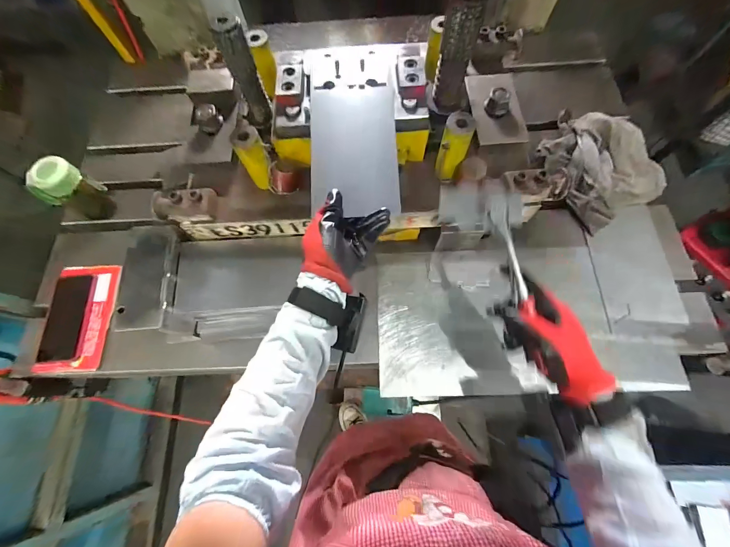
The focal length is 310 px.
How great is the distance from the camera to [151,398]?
4.280 ft

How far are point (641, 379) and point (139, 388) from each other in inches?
62.01

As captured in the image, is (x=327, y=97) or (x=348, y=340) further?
(x=327, y=97)

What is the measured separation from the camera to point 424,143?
48.8 centimetres

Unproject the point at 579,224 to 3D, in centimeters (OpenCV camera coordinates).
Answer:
(41.9, -9.6, 60.2)

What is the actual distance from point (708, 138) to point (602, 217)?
6.101 ft

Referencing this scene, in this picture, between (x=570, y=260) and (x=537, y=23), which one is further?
(x=537, y=23)

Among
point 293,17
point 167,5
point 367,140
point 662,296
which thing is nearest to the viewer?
point 367,140

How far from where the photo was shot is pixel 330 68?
1.561 ft

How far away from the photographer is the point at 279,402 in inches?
12.03

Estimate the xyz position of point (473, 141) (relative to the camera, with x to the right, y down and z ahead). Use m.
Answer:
(0.178, -0.215, 0.503)

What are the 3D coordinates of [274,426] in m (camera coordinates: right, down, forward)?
(-0.085, 0.144, 0.289)

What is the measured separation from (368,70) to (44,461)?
4.282 feet

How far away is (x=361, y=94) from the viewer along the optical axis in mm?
458

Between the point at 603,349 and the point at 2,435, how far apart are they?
138.7cm

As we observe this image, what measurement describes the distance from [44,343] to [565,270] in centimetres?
96.6

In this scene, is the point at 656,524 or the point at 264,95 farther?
the point at 264,95

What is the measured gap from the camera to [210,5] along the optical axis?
0.751 metres

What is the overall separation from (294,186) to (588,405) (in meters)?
0.475

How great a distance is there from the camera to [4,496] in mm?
792

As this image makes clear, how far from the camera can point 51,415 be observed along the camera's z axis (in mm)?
891

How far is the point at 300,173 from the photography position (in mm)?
491

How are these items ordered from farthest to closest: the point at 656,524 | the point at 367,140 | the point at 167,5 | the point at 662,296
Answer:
the point at 167,5 → the point at 662,296 → the point at 367,140 → the point at 656,524
